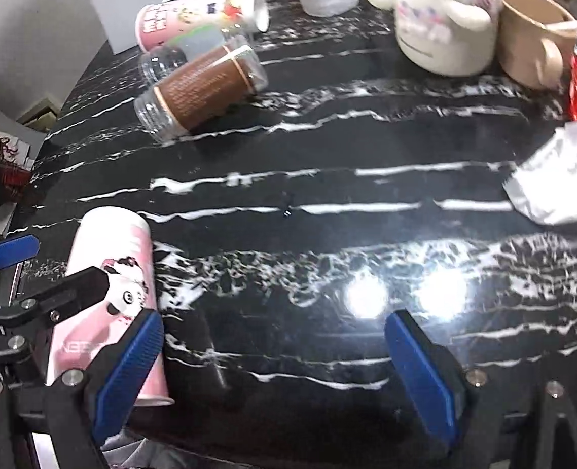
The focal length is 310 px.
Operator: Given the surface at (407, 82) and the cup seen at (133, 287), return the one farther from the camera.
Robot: the surface at (407, 82)
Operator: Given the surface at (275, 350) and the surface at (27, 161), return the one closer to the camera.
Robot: the surface at (275, 350)
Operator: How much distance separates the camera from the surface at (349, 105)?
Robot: 250 mm
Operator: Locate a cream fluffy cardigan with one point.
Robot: not in this picture
